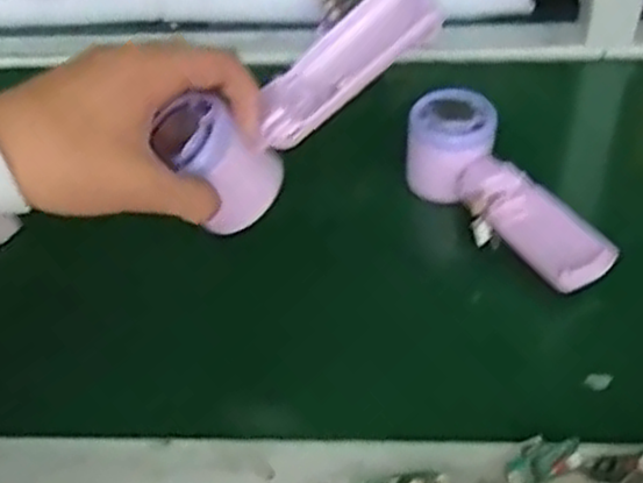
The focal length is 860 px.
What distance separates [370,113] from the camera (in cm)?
68.9

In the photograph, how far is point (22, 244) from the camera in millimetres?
593

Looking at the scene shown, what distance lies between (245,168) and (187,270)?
28.8cm

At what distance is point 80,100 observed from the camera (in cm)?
36.7

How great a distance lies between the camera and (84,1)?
31.38 inches

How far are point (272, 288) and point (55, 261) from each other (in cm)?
19.8

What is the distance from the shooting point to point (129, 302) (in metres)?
0.693

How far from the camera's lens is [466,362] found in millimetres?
839

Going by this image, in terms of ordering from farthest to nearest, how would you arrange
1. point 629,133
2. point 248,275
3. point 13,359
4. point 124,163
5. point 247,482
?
1. point 629,133
2. point 248,275
3. point 13,359
4. point 247,482
5. point 124,163

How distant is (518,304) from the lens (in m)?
0.821

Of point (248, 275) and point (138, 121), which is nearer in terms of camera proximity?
point (138, 121)

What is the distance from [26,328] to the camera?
65.3cm

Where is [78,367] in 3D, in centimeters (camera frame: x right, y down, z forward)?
(-19.9, 10.3, 70.2)

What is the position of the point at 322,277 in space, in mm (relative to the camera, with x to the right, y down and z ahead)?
(1, 32, 765)

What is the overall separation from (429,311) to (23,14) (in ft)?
1.547

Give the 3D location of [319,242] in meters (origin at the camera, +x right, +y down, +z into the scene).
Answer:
(-0.002, 0.001, 0.746)

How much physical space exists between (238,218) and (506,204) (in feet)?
0.613

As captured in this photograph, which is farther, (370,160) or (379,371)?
(379,371)

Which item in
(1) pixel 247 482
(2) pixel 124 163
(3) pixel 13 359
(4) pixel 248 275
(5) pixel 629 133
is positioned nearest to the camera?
(2) pixel 124 163

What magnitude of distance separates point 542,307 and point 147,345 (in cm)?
37.5

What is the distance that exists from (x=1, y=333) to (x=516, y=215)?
1.261ft

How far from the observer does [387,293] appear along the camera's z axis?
791mm

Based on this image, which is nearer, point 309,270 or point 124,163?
point 124,163
